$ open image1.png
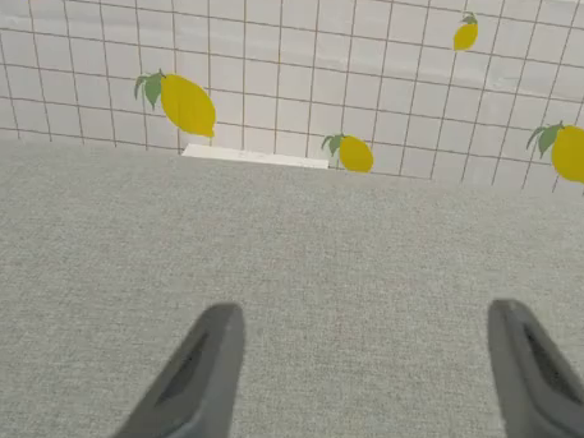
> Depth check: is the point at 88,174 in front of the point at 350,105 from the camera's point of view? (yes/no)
Yes
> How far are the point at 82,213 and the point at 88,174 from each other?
58 mm
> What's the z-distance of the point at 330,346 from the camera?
282 mm
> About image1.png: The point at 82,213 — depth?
379 mm
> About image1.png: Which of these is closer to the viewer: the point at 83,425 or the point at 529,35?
The point at 83,425
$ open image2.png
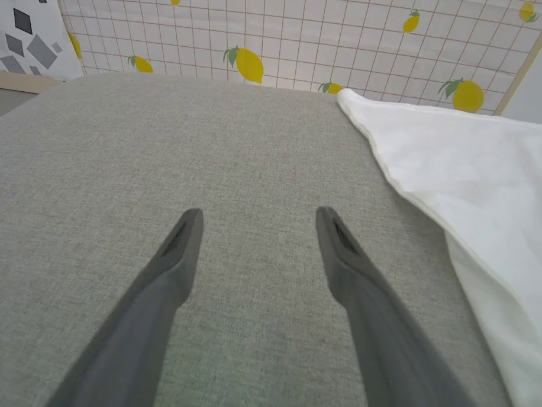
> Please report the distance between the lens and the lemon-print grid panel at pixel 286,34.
749 mm
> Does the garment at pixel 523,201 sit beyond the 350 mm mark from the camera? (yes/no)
No
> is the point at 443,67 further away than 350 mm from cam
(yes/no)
Yes
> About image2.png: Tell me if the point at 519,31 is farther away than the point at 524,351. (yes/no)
Yes
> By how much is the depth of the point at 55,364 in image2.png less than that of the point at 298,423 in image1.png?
126 mm
